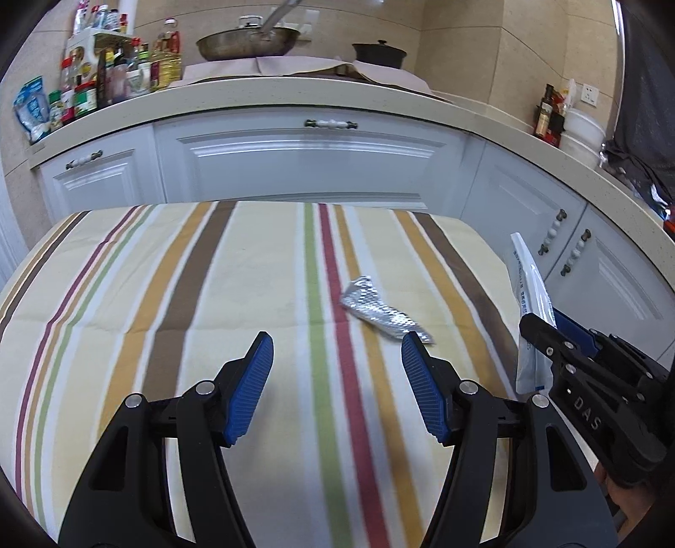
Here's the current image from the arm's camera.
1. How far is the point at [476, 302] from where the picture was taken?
24.0 cm.
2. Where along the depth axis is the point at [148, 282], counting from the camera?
20.8 cm.
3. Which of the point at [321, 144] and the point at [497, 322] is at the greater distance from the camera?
The point at [321, 144].
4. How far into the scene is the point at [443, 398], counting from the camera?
7.3 cm.
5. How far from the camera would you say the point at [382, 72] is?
56.8 cm.
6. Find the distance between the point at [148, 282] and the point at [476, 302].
33.1 cm.
